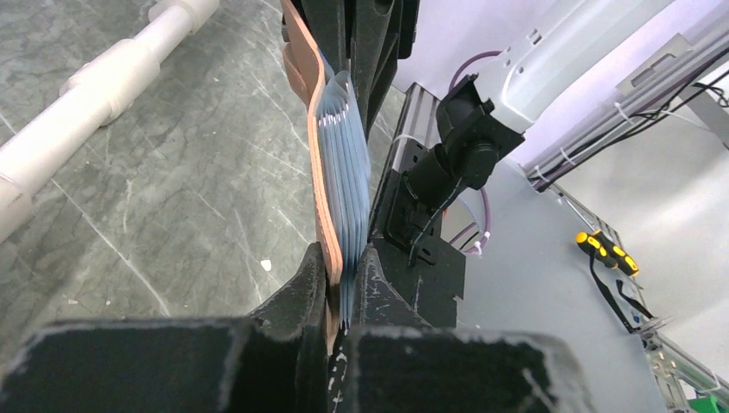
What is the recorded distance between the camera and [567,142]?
67.0 cm

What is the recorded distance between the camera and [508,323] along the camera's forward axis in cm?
42.8

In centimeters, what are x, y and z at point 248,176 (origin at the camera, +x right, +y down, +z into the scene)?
(-10.6, -2.9, 34.2)

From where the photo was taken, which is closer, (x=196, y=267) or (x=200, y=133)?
(x=196, y=267)

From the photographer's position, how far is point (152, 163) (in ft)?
0.97

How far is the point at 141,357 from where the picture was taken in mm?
32

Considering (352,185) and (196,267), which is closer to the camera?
(352,185)

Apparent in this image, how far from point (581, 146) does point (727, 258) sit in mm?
758

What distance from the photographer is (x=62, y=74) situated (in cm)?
29.5

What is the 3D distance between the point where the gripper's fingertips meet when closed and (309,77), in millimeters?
83

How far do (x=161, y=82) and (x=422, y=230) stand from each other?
0.988 feet

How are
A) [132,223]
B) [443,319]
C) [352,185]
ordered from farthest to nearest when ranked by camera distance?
[443,319] > [132,223] > [352,185]

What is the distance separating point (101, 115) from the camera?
0.24 metres

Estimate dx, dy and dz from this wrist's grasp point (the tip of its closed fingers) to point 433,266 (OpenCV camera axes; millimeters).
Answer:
(83, 45, 257)

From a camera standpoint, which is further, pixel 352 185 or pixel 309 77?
pixel 309 77

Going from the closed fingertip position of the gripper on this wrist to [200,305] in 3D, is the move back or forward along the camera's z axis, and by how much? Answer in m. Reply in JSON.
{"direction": "forward", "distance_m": 0.105}

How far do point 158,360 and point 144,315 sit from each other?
0.788 ft

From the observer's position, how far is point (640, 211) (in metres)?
0.94

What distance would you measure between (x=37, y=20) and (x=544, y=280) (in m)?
0.64

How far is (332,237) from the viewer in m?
0.11

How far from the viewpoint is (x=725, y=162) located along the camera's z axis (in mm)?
828

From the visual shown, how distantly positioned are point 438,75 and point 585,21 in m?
0.38

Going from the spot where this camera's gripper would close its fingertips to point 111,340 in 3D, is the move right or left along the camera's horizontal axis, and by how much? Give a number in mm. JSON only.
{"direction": "left", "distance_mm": 17}

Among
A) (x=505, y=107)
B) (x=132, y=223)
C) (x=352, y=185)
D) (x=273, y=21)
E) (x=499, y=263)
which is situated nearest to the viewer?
(x=352, y=185)

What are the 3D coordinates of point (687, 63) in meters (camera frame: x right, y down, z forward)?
(0.483, -0.217, 0.548)

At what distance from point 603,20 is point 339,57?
0.794 feet

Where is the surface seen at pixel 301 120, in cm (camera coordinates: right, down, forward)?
(-7.2, -10.3, 43.3)
